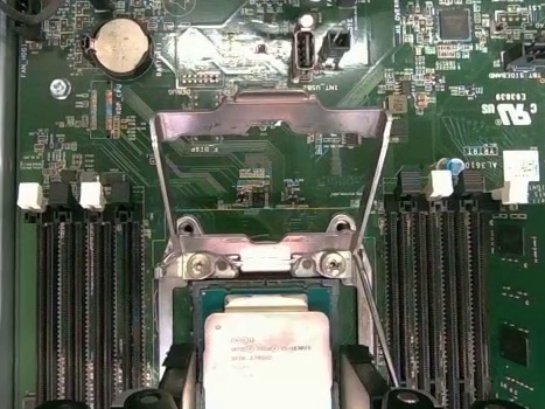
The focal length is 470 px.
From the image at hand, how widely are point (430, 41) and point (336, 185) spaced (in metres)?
0.06

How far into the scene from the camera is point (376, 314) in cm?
16.8

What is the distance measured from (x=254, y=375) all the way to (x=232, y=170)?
0.07 metres

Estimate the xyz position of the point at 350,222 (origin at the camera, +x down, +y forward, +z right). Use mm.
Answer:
(6, 168, 28)

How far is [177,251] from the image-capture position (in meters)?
0.16

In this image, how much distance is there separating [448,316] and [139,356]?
0.11 meters

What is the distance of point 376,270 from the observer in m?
0.17

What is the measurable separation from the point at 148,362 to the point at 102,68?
10.7 centimetres

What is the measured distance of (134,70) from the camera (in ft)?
0.52

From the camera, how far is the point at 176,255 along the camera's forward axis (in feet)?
0.53

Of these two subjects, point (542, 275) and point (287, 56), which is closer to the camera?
point (542, 275)

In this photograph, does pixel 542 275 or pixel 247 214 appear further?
pixel 247 214

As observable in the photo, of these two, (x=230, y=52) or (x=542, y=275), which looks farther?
(x=230, y=52)

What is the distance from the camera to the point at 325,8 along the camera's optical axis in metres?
0.17

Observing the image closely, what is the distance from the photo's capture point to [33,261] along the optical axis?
159 mm

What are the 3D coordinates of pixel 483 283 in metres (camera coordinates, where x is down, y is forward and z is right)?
(0.027, 0.167, 0.073)

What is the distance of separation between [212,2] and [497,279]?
0.458 ft

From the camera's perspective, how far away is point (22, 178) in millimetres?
162

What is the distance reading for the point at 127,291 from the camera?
161 millimetres

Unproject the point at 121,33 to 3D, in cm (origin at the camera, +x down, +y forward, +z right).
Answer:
(-6.1, 15.9, -5.4)
